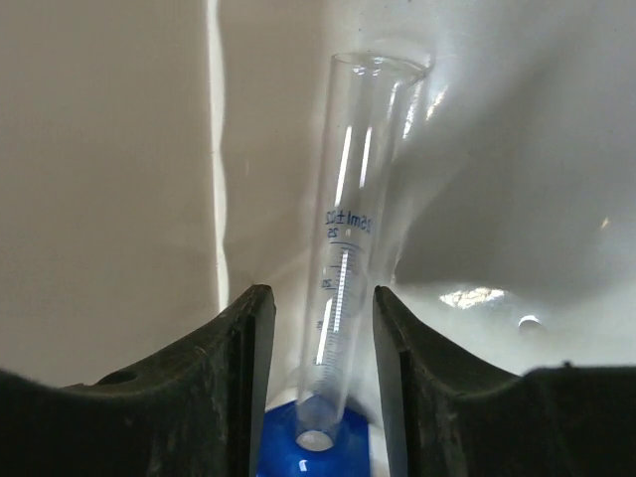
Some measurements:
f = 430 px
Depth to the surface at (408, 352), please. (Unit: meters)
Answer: The camera is 0.086 m from the surface at (408, 352).
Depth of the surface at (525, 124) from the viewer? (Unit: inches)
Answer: Maybe 4.1 in.
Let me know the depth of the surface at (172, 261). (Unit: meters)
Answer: Somewhere near 0.218 m.
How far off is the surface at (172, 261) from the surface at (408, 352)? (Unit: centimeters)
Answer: My estimate is 16.0 cm.
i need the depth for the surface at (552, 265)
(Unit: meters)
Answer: 0.120 m or so.
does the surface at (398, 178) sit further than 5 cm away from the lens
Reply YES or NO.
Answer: YES
